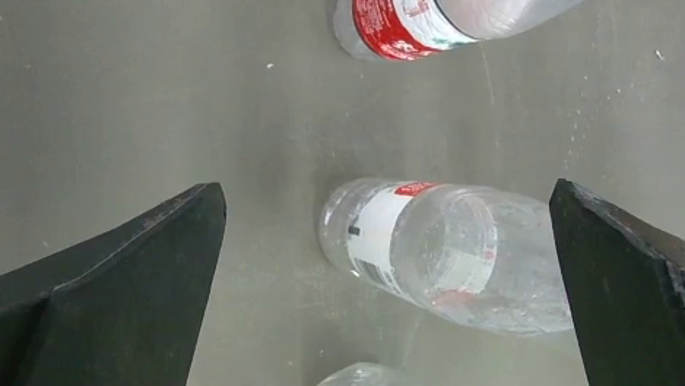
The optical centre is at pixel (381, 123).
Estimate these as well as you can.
<question>State the position of the white-capped bottle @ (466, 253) relative to the fingertips of the gripper as x, y, z values in cm, with the camera axes being x forward, y right, z down.</question>
<answer>(8.3, 3.4, 3.4)</answer>
